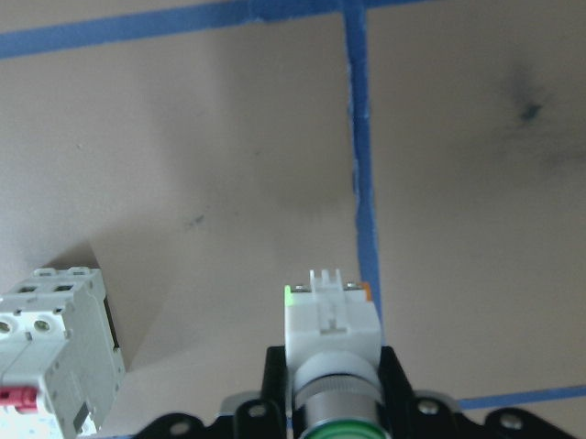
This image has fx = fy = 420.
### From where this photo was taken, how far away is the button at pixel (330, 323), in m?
0.132

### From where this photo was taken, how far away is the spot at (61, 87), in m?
0.189

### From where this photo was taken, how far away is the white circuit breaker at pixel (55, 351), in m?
0.187

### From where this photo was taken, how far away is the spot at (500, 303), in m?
0.237

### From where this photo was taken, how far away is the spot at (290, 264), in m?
0.226

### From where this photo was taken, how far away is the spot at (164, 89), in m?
0.190

